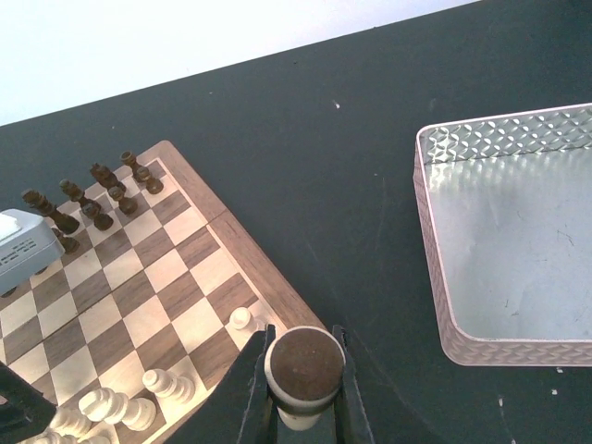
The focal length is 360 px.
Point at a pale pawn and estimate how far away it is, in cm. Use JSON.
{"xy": [169, 386], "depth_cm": 21.1}
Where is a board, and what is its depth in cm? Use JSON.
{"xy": [151, 287], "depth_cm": 28.5}
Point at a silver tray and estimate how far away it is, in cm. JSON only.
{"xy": [502, 180], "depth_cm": 29.4}
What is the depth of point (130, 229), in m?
0.327
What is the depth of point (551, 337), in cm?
22.3
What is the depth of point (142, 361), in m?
0.252
